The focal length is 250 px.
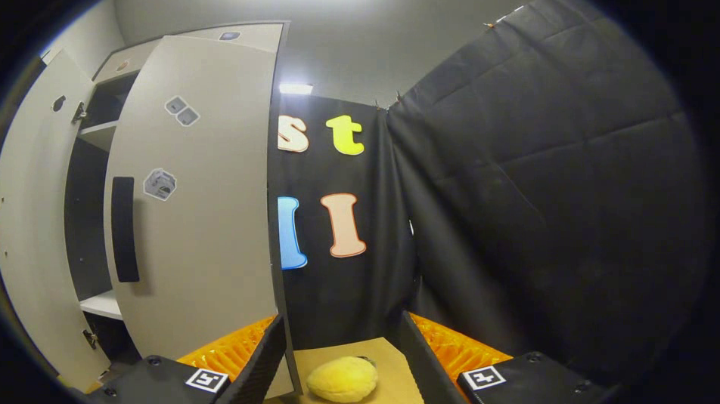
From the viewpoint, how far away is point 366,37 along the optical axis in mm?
1601

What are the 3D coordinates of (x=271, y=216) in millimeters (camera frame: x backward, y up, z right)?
(-341, -23, -130)

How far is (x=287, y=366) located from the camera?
1.045ft

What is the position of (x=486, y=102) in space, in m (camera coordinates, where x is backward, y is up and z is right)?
(-0.680, 0.388, 0.435)

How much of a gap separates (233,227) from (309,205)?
58.2cm

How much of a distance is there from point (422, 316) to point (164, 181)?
3.417 feet

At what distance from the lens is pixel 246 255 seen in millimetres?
305

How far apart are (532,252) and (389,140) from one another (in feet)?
2.961

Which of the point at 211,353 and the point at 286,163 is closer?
the point at 211,353

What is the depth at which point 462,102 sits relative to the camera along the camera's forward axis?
0.781m

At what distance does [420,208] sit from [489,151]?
411mm

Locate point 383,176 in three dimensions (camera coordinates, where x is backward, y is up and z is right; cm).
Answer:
(-110.4, 13.4, 10.7)

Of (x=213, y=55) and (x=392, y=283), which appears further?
(x=392, y=283)

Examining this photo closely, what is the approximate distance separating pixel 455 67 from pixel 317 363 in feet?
4.436

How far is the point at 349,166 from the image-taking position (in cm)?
103.7

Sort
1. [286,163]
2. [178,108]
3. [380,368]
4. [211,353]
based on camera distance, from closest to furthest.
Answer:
[211,353], [178,108], [380,368], [286,163]

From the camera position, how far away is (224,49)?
1.008ft

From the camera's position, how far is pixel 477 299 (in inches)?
27.90

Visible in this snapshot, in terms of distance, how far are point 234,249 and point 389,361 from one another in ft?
2.324

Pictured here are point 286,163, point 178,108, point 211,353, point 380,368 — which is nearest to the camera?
point 211,353

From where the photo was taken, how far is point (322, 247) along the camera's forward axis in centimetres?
86.3

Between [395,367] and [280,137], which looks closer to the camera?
[395,367]

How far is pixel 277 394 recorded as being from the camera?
11.30 inches
